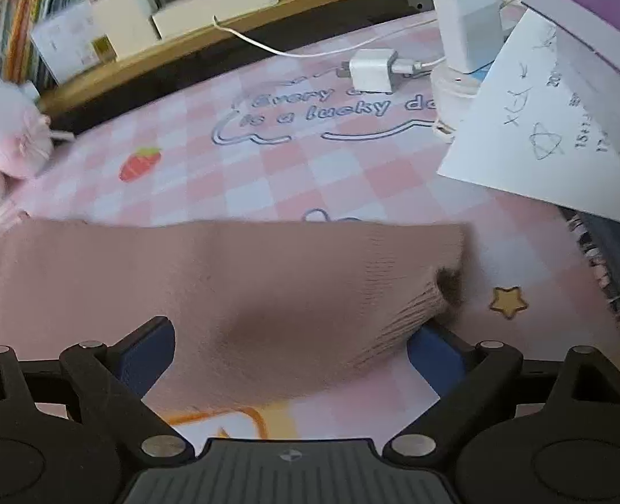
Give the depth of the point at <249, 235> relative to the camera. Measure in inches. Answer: The point at <249, 235> sits about 8.4 inches away.
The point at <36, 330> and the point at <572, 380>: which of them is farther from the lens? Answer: The point at <36, 330>.
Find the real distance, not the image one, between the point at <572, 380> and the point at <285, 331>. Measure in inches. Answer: Close to 4.7 inches.
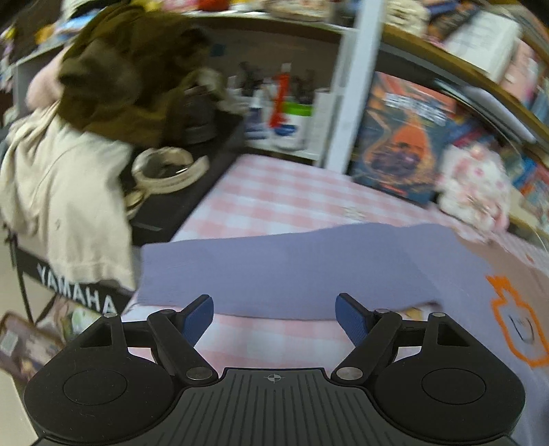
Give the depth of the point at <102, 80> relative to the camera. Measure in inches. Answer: The point at <102, 80> sits about 8.6 inches away.
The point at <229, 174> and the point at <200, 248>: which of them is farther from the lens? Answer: The point at <229, 174>.
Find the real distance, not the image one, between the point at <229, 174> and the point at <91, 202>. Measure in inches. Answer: Close to 8.9 inches.
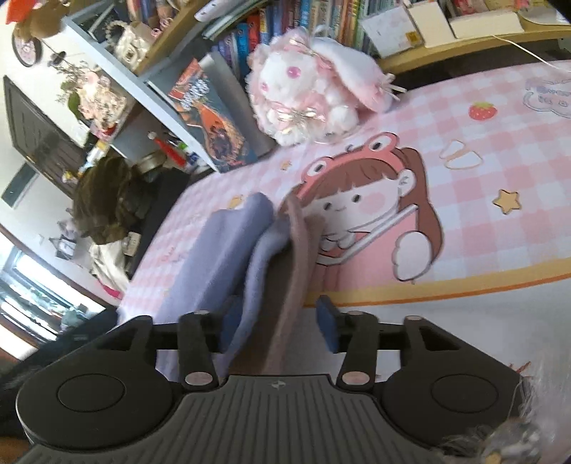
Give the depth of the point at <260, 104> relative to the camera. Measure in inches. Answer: The point at <260, 104> sits about 16.1 inches away.
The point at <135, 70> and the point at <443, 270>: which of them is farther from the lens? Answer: The point at <135, 70>.
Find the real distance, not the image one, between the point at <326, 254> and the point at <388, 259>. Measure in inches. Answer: Close to 2.6 inches.
